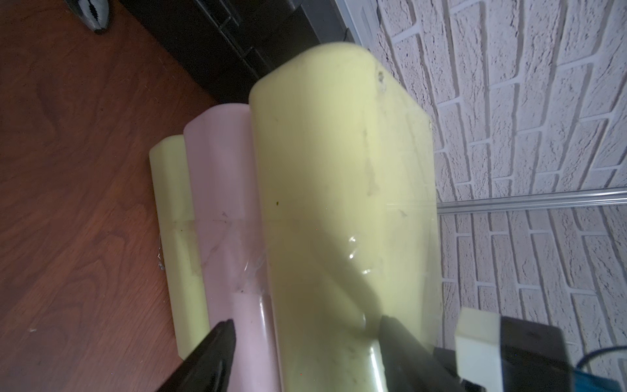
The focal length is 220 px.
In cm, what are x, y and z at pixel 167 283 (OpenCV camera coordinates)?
(-15.1, 8.4, 23.3)

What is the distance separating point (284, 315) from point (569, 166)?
2.551 ft

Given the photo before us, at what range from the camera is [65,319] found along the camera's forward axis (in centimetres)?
17.6

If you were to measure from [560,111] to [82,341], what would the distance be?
78.5cm

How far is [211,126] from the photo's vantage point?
0.14 metres

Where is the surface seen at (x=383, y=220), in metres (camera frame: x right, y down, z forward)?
(0.035, 0.009, 0.104)

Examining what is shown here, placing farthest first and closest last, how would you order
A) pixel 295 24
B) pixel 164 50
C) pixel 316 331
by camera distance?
pixel 164 50 > pixel 295 24 > pixel 316 331

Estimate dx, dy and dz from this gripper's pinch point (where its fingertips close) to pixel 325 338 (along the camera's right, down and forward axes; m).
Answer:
(0.007, 0.012, 0.010)

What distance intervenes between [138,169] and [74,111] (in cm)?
6.2

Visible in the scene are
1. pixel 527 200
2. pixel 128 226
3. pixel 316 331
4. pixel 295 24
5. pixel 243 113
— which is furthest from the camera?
pixel 527 200

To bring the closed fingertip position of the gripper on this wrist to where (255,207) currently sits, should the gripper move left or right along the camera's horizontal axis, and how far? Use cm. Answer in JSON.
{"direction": "left", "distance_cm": 3.4}

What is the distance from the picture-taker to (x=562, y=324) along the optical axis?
1.718 feet

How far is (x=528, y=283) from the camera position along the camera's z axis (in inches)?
23.18

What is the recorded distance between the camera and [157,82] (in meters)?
0.25

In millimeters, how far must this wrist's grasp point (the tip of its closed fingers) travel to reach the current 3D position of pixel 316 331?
16

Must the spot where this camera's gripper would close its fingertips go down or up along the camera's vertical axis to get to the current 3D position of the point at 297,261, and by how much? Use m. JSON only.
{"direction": "up", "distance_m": 0.021}

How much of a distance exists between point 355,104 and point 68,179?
241mm

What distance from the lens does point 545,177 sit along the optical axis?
581mm

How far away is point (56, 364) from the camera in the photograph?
17.0 cm

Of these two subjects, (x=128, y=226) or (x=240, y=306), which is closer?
(x=240, y=306)

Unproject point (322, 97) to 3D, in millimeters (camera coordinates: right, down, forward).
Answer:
(5, -41, 96)

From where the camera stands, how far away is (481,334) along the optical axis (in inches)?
6.14

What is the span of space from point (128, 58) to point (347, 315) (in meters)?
0.30

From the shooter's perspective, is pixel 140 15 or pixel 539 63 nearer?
pixel 140 15

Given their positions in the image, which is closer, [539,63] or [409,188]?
[409,188]

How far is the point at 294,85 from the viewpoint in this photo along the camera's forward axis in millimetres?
100

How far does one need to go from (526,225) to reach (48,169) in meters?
0.97
